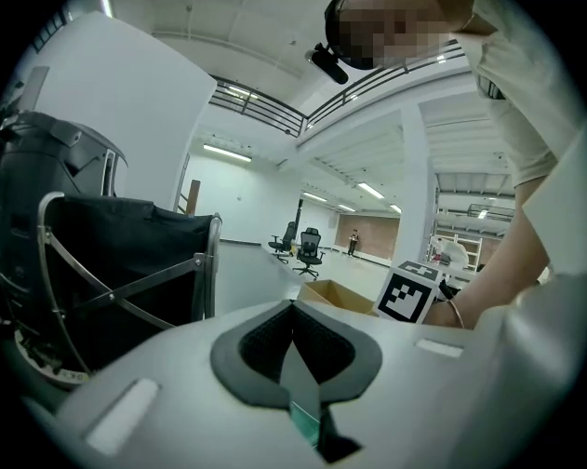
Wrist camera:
What is the distance between the camera and the surface at 259,157? Round it. Answer in a sentence.
The surface at 259,157 lies at roughly 380 cm from the camera.

Give the 3D distance separating the surface at 312,130 and the box at 335,296. Round it. Answer in a sentence.
The estimated distance from the box at 335,296 to the surface at 312,130 is 287 cm.

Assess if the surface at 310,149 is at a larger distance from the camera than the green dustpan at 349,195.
I can't find the green dustpan in this picture.

